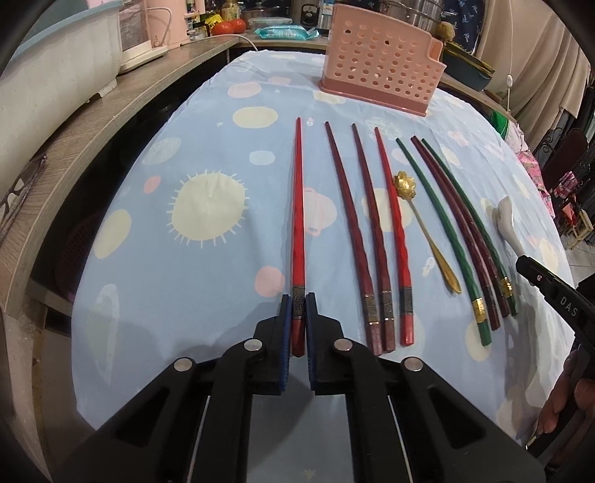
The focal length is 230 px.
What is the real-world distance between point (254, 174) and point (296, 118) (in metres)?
0.11

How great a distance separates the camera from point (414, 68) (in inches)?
9.18

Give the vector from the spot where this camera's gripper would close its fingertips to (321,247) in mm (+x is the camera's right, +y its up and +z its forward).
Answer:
(16, 31, 26)

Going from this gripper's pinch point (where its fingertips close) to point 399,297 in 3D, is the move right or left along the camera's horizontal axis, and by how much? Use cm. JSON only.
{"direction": "right", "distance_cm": 6.9}

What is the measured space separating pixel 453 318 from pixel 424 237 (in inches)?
2.79

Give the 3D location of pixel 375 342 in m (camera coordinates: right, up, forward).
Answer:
(0.047, -0.062, 0.124)

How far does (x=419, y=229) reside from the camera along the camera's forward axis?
0.17m

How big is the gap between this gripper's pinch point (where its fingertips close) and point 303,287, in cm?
0.9

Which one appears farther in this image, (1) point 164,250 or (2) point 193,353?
(1) point 164,250

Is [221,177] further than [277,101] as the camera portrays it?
No

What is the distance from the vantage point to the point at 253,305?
0.433ft

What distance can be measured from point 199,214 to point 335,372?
0.475ft

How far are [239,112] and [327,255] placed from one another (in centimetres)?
20.9

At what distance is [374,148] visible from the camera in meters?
0.22

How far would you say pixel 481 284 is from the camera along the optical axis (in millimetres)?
149

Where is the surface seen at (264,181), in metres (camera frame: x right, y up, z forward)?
(-0.028, 0.049, 0.183)

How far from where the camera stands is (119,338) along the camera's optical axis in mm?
108

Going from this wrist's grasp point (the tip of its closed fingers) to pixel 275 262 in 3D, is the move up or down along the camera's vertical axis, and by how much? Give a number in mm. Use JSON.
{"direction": "up", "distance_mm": 21}

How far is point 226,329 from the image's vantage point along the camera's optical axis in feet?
0.40

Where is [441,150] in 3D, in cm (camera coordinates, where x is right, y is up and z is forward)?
(19.2, 12.2, 24.5)

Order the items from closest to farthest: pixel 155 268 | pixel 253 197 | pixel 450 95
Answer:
pixel 155 268
pixel 253 197
pixel 450 95

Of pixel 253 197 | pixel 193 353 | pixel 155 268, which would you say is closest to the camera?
pixel 193 353

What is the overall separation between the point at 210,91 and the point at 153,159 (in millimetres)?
163

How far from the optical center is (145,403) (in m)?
0.04

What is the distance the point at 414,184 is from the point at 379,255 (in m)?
0.09

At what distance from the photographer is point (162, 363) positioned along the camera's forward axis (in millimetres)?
106

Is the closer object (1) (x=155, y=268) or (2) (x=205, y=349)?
(2) (x=205, y=349)
